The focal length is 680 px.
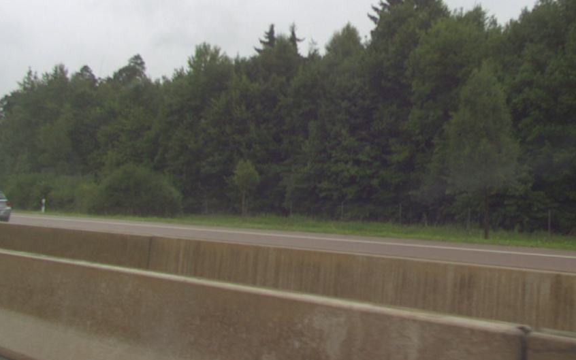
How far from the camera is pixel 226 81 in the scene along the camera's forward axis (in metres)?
70.8

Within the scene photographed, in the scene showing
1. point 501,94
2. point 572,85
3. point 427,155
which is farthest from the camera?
point 427,155

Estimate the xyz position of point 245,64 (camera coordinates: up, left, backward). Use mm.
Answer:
(11264, 4177, -68325)

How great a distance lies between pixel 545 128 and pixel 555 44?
7.88 metres

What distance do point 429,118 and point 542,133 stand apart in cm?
891

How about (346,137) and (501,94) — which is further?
(346,137)

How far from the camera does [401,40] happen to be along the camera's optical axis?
180 ft

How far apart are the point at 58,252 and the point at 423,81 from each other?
1738 inches

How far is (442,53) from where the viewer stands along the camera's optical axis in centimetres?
4833

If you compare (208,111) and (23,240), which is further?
(208,111)

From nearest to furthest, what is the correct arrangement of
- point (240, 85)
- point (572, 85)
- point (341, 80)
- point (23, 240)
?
point (23, 240) → point (572, 85) → point (341, 80) → point (240, 85)

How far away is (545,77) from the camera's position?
4188cm

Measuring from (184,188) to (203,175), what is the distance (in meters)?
2.97

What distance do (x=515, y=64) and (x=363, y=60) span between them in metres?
12.9

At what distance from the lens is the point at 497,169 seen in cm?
3434

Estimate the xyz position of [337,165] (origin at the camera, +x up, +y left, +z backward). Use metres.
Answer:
(1.22, -4.15, -56.16)

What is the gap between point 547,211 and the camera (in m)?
42.5

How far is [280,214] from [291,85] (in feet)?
38.3

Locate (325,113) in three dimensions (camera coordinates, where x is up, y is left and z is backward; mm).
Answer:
(5464, -3228, -57333)

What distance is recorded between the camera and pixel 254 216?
62.0 m

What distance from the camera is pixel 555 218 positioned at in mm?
41841

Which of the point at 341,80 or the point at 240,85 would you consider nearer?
the point at 341,80

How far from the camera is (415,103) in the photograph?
167 ft
